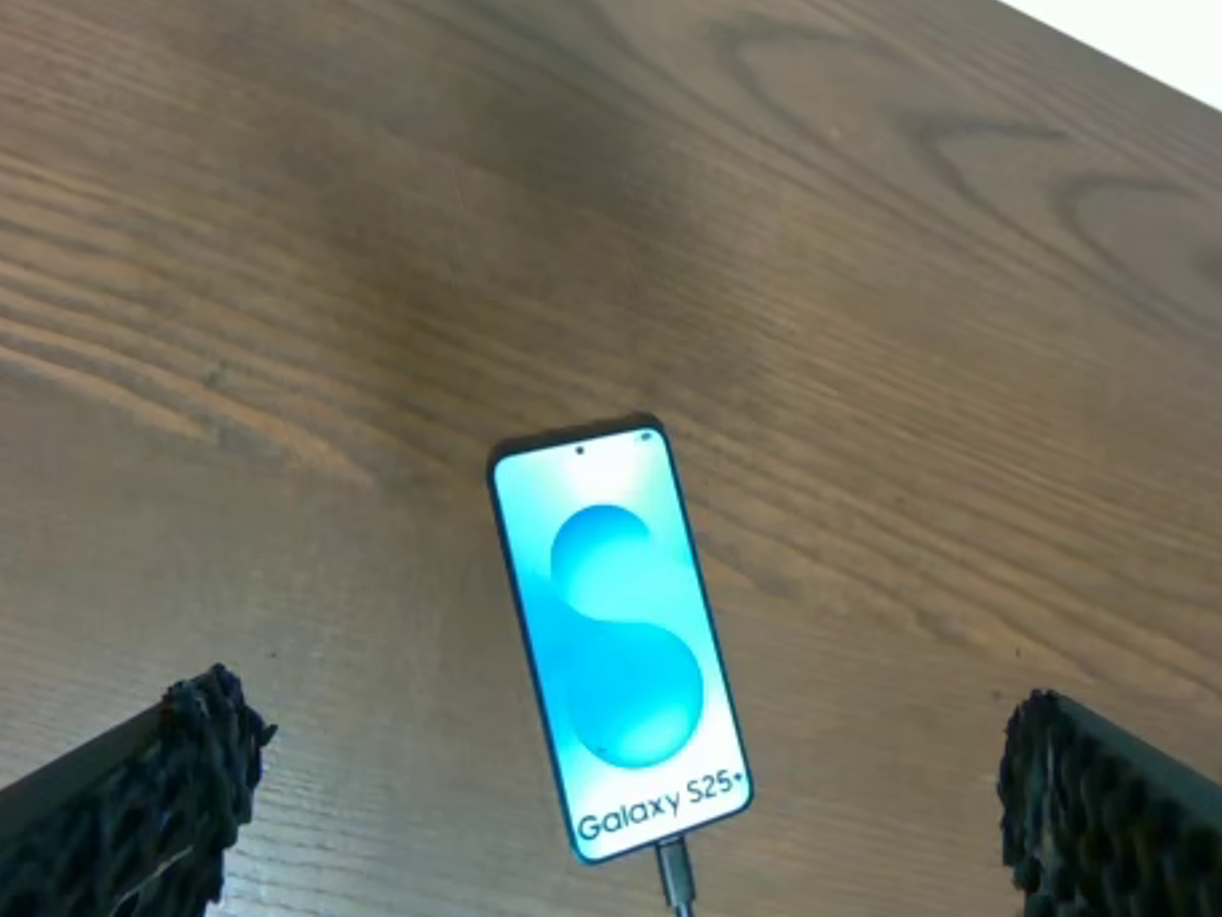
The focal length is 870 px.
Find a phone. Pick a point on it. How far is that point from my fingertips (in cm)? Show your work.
Where the fingertips would meet: pixel (621, 744), depth ≈ 9.5 cm
Phone: pixel (619, 634), depth ≈ 33.6 cm
Forward = object depth - fingertip depth = 33.6 - 9.5 = 24.1 cm
Right of the fingertips ≈ -0.3 cm
Down from the fingertips ≈ 4.3 cm
Total distance = sqrt(forward^2 + right^2 + down^2) = sqrt(24.1^2 + (-0.3)^2 + 4.3^2) = 24.5 cm
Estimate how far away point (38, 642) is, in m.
0.286
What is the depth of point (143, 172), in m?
0.323
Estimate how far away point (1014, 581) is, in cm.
40.6
